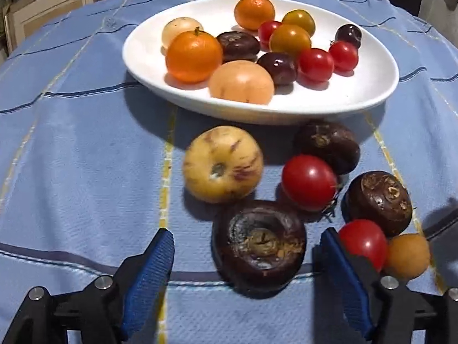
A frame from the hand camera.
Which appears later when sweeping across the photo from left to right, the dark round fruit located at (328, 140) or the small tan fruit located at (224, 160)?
the dark round fruit
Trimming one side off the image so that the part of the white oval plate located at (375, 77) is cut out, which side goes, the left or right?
right
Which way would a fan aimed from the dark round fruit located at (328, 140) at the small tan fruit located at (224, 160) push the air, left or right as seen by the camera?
left
